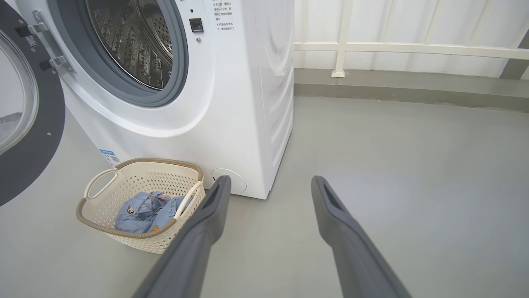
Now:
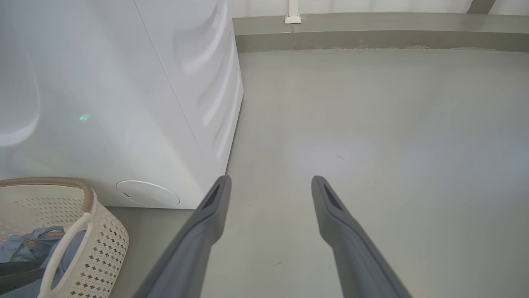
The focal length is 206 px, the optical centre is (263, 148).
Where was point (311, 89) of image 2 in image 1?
[347, 129]
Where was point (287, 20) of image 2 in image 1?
[333, 75]
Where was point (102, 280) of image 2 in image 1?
hidden
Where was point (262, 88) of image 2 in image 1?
[307, 124]
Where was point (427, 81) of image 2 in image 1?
[449, 133]
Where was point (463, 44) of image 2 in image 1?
[491, 105]
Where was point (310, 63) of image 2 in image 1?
[348, 109]
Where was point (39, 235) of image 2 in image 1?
[157, 194]
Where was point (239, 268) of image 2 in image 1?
[279, 239]
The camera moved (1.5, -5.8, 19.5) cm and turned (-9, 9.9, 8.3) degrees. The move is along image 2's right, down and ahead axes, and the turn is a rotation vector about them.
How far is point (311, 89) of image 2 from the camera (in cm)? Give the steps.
Same point in image 1: (347, 129)
Lens distortion: small
Corrected for the turn = (347, 129) rotated by (9, -9.9, -8.3) degrees = (304, 88)
Parallax in x = 304 - 311 = -7 px, too small to triangulate
Estimated depth ≈ 66.6 cm
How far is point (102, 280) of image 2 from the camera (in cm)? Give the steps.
Same point in image 1: hidden, so can't triangulate
Estimated depth ≈ 29.9 cm
